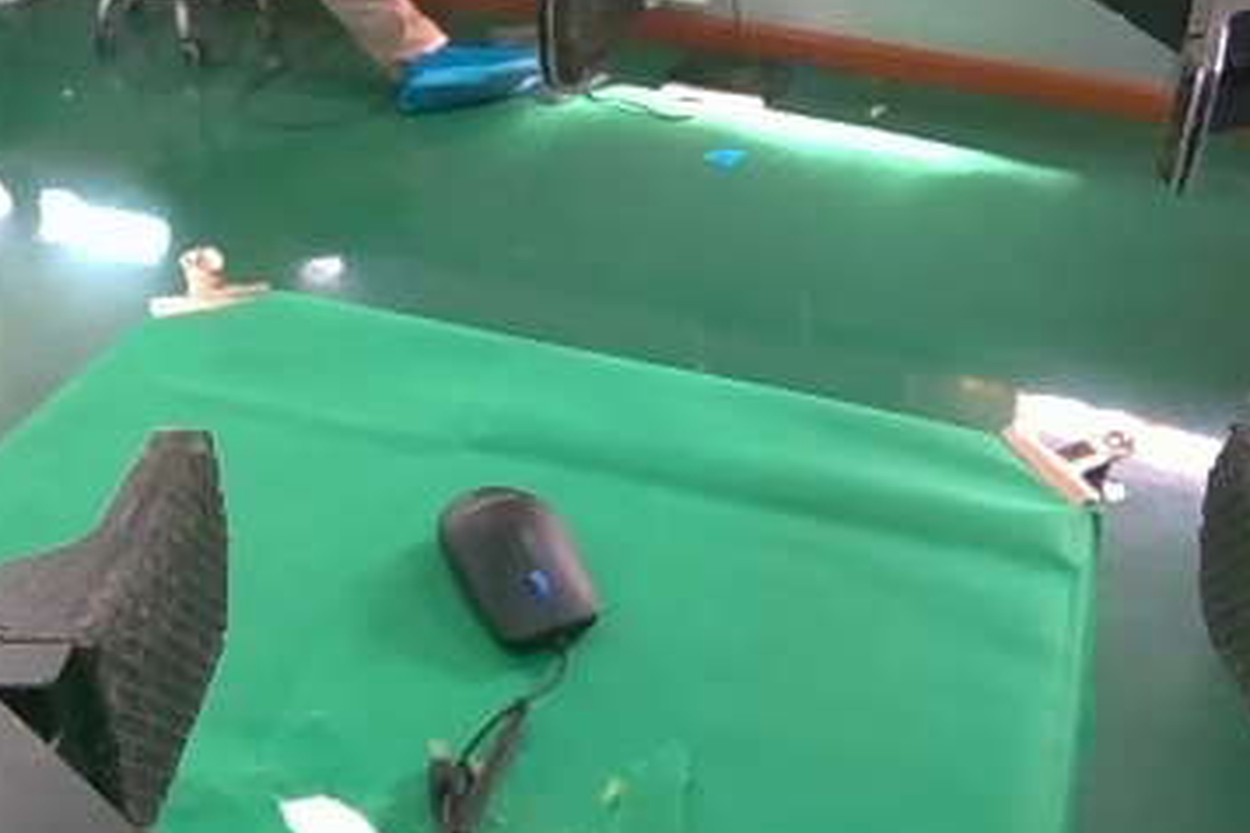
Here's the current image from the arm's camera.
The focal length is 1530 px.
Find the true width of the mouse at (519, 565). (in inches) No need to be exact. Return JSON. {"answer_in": 2}
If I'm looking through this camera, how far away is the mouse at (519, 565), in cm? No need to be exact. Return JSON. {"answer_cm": 73}
